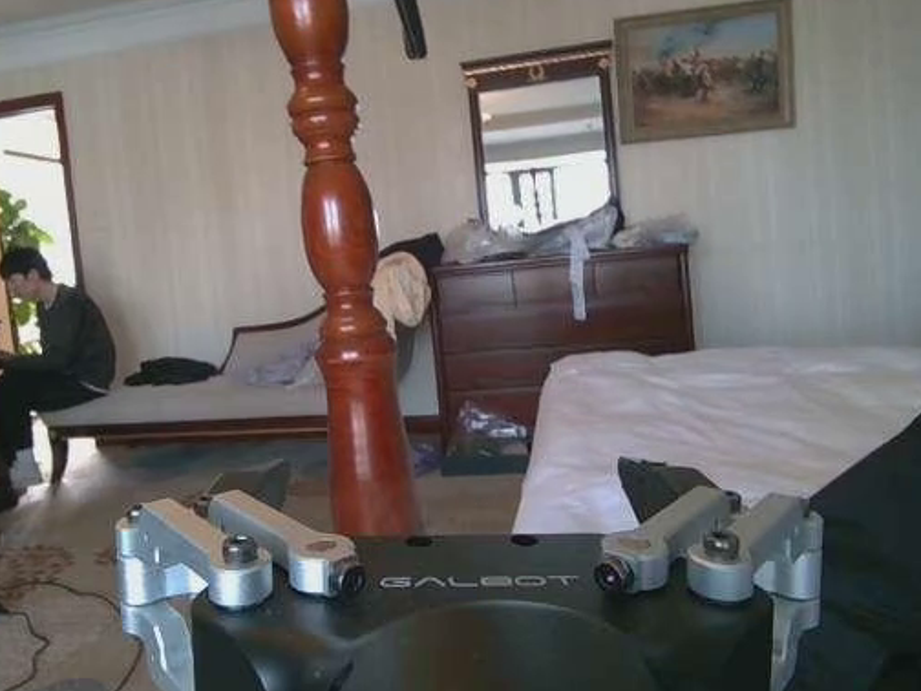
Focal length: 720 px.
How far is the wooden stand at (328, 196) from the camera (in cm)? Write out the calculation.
Physical size ≈ 6.8 cm
Endpoints: (302, 200), (367, 191)
Size in pixels = √((367 - 302)² + (200 - 191)²) = 66 px
Distance from the camera = focal length × physical size / size in pixels = 720 × 6.8 / 66 = 74.2 cm
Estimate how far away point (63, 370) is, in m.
3.417
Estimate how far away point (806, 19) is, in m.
3.418
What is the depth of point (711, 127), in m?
3.529
